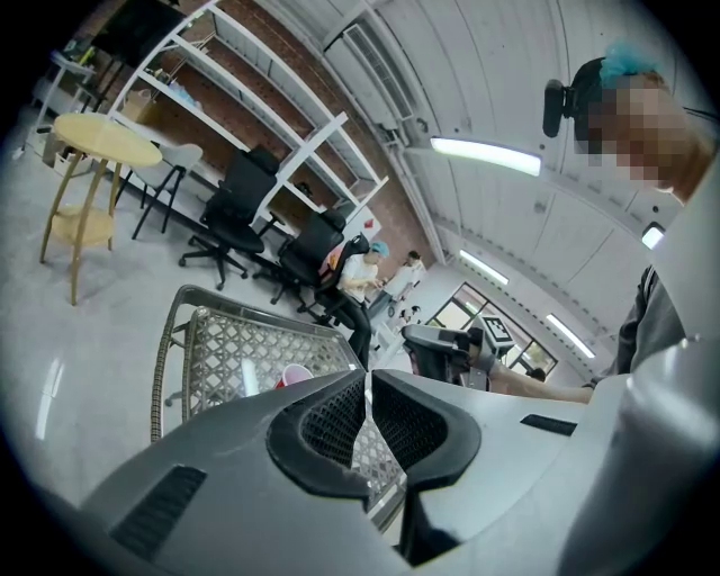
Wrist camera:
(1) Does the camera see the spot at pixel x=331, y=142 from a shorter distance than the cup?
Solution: No.
